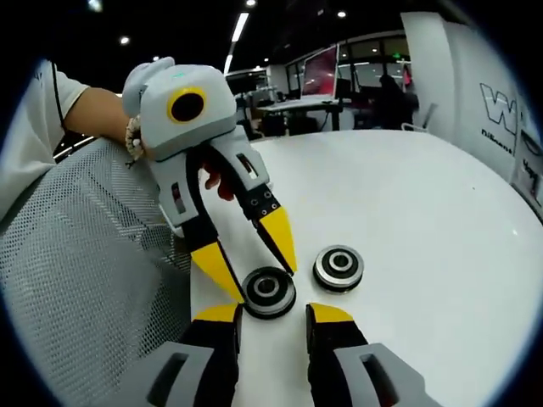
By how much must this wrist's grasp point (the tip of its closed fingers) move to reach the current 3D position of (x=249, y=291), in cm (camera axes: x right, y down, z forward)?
(-2.3, -0.4, 0.4)

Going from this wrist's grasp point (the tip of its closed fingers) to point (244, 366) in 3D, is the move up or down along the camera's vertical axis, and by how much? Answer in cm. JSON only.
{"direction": "down", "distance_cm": 4.8}

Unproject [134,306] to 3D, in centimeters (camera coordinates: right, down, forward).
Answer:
(-13.3, 8.6, 11.7)

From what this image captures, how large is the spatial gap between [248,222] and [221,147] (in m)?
0.111

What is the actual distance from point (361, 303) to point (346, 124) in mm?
1877

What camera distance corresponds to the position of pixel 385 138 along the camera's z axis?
45.9 cm

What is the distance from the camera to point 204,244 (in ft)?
0.373

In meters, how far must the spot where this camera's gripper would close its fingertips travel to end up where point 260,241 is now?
0.079

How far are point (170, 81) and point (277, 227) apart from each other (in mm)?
132

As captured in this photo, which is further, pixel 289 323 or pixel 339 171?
pixel 339 171

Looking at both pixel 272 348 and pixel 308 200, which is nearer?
pixel 272 348

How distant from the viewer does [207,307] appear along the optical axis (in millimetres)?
139

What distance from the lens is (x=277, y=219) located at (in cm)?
12.7

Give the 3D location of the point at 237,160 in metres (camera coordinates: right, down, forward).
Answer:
(-0.028, -0.043, 0.132)

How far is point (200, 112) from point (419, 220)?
263 millimetres

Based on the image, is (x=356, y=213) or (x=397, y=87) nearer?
(x=356, y=213)

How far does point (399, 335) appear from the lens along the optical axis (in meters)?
0.091

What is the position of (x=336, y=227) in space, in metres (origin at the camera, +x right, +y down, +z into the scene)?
(0.070, 0.013, 0.194)

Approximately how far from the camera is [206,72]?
89mm

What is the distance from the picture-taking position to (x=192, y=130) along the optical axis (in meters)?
0.105

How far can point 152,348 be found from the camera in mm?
100

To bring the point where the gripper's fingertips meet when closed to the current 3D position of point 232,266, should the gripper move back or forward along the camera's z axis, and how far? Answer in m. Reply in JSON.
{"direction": "forward", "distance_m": 0.046}

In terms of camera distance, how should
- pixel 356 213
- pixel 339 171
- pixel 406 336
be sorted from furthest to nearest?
pixel 339 171 > pixel 356 213 > pixel 406 336

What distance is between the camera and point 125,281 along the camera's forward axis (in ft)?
0.407

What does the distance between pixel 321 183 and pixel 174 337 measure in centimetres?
28.1

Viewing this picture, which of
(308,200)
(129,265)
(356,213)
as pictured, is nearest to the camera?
(129,265)
